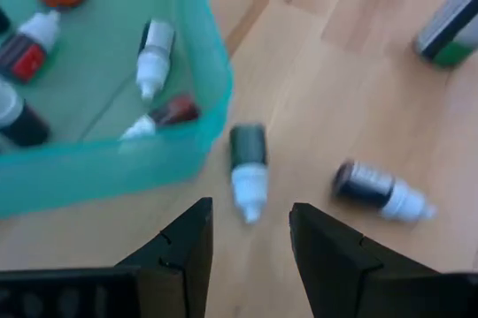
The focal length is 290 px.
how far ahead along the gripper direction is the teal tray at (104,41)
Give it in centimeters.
9.8 cm.
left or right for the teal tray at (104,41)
Left.
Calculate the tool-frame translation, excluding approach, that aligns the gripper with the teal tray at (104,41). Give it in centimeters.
Left: 8.9 cm, then up: 6.6 cm.
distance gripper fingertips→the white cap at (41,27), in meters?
0.160 m.
